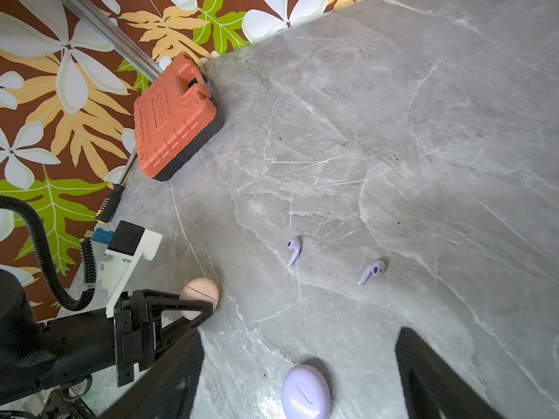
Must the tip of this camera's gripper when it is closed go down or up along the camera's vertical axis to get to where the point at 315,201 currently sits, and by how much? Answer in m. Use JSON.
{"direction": "up", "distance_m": 0.061}

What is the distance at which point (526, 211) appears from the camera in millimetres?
192

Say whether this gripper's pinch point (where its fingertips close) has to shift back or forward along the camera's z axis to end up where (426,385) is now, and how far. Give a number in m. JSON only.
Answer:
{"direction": "back", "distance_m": 0.019}

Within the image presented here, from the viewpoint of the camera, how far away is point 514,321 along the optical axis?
0.572ft

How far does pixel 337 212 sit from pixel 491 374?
188 millimetres

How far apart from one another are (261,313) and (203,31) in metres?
0.640

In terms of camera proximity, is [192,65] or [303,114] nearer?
[303,114]

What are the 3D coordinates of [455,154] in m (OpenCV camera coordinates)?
(0.189, -0.055, 0.238)

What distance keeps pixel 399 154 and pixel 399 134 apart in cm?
2.7

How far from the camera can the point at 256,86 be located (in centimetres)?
47.5

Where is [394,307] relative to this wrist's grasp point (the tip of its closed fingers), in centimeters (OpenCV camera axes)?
(10.5, 3.8, 12.6)

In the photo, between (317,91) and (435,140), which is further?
(317,91)

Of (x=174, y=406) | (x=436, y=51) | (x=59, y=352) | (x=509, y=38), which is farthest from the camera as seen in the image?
(x=436, y=51)

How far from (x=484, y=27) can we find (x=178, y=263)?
52.9 centimetres

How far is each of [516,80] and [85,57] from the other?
883 millimetres

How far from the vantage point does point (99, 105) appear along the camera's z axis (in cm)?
66.5

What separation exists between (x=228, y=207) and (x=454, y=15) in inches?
16.07

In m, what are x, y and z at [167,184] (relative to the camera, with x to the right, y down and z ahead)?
(-0.237, -0.050, 0.517)

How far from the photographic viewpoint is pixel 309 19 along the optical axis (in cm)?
49.1

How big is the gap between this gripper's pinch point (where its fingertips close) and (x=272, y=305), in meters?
0.205

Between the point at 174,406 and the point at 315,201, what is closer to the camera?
the point at 174,406

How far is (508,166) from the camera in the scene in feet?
0.689

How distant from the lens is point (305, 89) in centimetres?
39.8

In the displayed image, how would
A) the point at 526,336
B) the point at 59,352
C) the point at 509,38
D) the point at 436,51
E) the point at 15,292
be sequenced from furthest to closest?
1. the point at 436,51
2. the point at 509,38
3. the point at 59,352
4. the point at 15,292
5. the point at 526,336

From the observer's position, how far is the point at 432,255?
21.9 cm

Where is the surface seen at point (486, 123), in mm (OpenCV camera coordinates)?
(218, -84, 232)

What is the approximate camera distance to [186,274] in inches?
15.34
